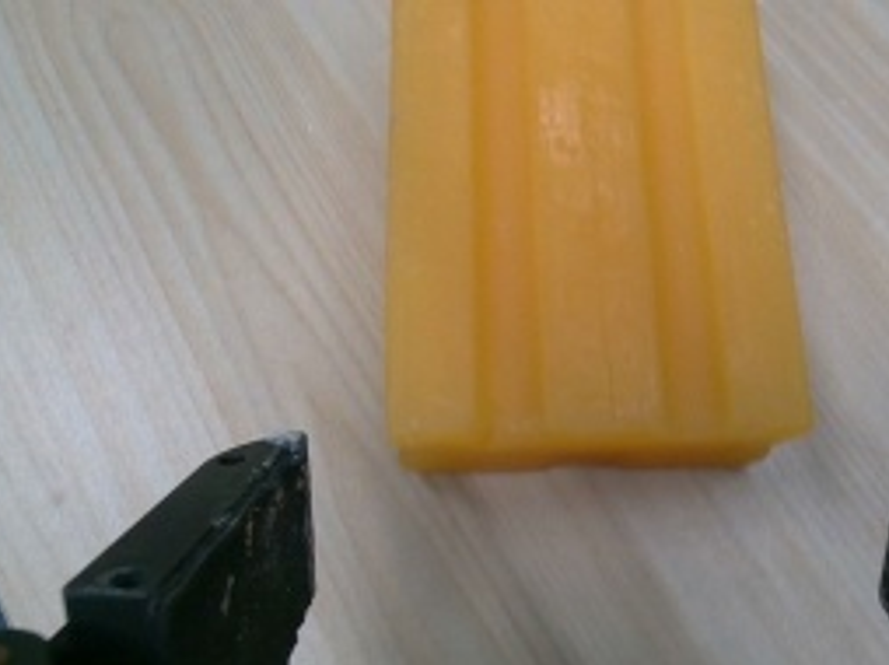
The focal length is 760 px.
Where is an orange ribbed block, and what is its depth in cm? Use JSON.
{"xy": [593, 341], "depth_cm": 12.9}
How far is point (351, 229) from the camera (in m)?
0.165
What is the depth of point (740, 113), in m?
0.141
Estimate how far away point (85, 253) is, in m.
0.160
